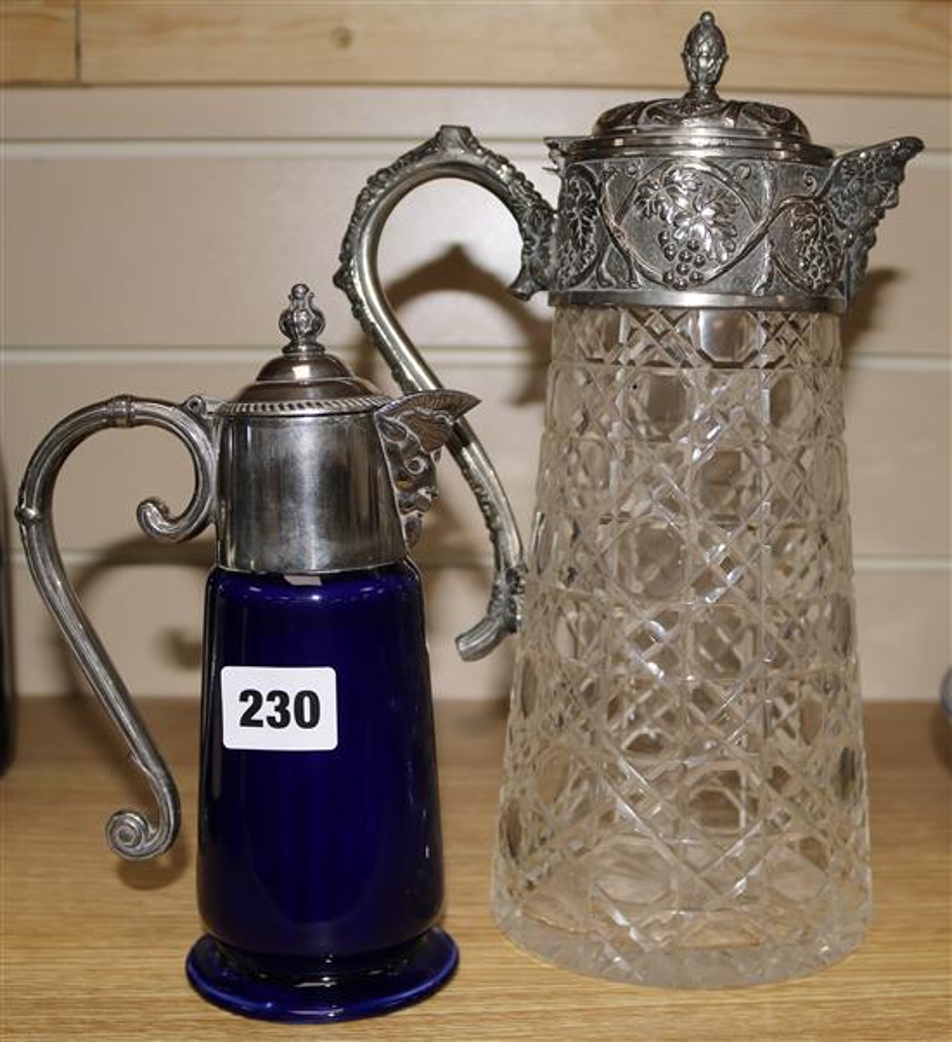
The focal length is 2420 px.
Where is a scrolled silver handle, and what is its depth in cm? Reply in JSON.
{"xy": [412, 366], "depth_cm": 73.9}
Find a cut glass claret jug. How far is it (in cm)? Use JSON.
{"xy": [677, 540], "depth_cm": 77.2}
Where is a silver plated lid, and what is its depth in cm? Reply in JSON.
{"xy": [717, 203], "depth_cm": 68.5}
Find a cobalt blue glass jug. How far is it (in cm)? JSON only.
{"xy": [293, 681], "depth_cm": 67.0}
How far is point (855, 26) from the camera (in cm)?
94.4
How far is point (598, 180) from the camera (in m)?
0.698
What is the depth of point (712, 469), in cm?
72.7
